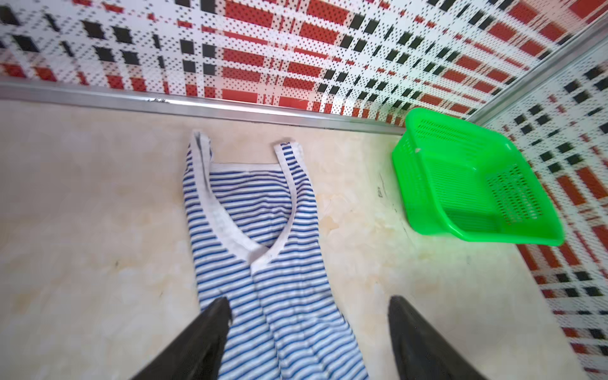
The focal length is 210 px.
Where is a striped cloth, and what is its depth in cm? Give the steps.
Position in the image: (258, 262)
Edge pixels: (196, 278), (318, 244)
Apparent span = sqrt((318 - 196)^2 + (278 - 244)^2) = 127 px
True span: about 17.4 cm
Depth = focal length * true span / apparent span = 210 * 17.4 / 127 = 28.8 cm
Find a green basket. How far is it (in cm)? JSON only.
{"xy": [473, 193], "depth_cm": 55.9}
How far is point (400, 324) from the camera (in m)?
0.083
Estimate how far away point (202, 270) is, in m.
0.268
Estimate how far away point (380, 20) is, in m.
0.361
